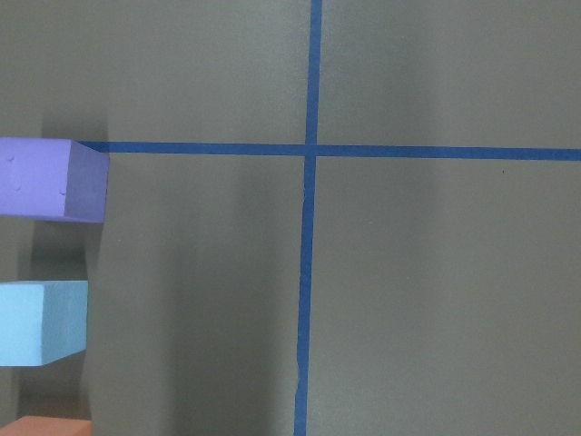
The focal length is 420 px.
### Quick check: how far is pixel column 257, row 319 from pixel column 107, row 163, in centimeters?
Close to 19.3 centimeters.

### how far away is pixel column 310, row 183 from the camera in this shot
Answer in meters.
That's 0.367 meters.

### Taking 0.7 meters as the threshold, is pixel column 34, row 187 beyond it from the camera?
no

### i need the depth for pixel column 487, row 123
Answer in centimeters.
36.2 centimeters.

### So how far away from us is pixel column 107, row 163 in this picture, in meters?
The depth is 0.376 meters.

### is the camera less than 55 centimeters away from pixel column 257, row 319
yes

